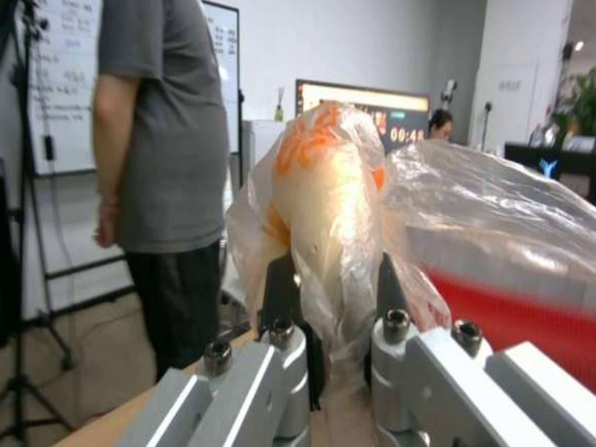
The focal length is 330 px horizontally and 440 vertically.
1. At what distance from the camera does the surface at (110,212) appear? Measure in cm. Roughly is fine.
91 cm.
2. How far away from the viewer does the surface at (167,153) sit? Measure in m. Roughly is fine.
0.86 m.
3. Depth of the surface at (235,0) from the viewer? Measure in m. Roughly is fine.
2.68 m.
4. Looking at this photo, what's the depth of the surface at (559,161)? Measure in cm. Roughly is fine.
125 cm.
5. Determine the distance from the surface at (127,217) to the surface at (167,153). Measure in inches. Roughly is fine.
7 in.
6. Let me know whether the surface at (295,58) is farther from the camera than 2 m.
Yes.
